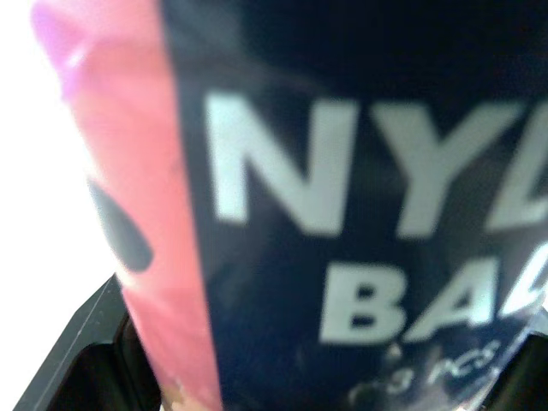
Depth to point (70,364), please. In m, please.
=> 0.05 metres
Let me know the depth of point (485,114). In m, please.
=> 0.03 metres
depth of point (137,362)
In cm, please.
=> 6 centimetres
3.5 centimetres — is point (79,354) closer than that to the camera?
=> No
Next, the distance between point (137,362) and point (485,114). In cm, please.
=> 7 centimetres
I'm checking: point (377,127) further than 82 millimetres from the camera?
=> No
